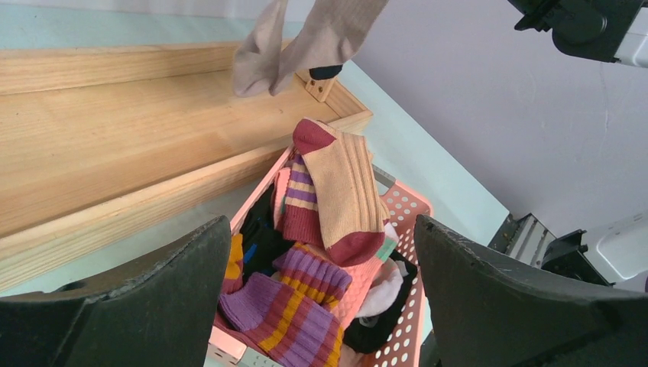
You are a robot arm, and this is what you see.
Query: Is the gap between the camera and the pink basket at pixel (x=405, y=210) smaller than 30 cm? Write 1 for yes and 0 for no.
Result: 0
Query: I need to know: is the spot at (x=34, y=81) nearer the camera than the purple-orange striped sock at pixel (x=283, y=306) is? Write 1 for yes and 0 for no.
Result: 0
Query: Next: the spot at (x=432, y=181) or the spot at (x=160, y=342), which is closer to the camera?
Result: The spot at (x=160, y=342).
Query: Tell which is farther away: the spot at (x=499, y=287) or the spot at (x=285, y=222).
Result: The spot at (x=285, y=222).
Query: How far from the camera would you say the spot at (x=439, y=196) is?
Result: 64.1 cm.
